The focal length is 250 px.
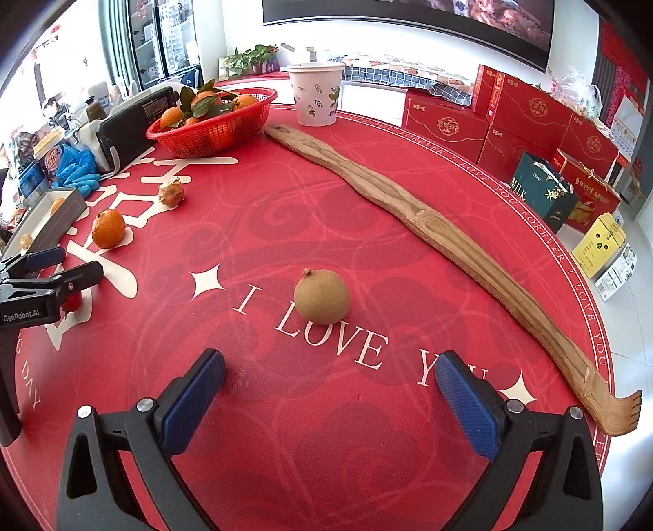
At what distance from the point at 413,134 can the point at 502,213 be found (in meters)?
0.164

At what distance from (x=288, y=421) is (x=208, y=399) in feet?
0.118

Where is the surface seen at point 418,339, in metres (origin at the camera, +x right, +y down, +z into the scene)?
(0.046, 0.030, 0.120)

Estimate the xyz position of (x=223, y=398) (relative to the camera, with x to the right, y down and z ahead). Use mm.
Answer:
(-49, 56, 102)

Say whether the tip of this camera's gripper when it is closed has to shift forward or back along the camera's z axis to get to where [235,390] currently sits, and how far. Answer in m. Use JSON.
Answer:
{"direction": "back", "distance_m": 0.025}

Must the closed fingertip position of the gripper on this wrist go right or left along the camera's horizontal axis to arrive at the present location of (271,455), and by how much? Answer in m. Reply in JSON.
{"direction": "left", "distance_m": 0.026}

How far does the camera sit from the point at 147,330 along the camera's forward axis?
4.71 inches

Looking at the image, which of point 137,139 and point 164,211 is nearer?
point 164,211

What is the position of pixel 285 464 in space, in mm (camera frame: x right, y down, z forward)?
(-19, 79, 85)

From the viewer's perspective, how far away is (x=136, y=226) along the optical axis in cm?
17.5

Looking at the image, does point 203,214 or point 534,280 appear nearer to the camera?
point 534,280

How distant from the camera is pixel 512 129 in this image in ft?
2.520

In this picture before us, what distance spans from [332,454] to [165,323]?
11.4 centimetres

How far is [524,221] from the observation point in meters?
0.180

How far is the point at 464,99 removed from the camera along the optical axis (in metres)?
0.945

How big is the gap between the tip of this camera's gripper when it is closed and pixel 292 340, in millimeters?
22

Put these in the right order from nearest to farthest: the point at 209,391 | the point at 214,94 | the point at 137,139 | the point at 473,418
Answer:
the point at 473,418, the point at 209,391, the point at 214,94, the point at 137,139

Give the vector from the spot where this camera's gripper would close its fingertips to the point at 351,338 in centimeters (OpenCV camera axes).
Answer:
(1.0, -0.8, -0.8)

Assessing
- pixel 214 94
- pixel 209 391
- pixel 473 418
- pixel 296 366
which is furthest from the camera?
pixel 214 94

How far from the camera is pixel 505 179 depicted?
3.169ft

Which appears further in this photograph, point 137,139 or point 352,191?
point 137,139

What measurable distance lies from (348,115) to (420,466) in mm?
390

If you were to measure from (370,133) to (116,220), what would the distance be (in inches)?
11.28

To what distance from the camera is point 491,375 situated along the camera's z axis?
0.105 meters

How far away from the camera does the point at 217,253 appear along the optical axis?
15.3cm

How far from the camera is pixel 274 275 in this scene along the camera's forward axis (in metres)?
0.143

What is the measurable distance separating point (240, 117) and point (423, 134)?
1.118 metres
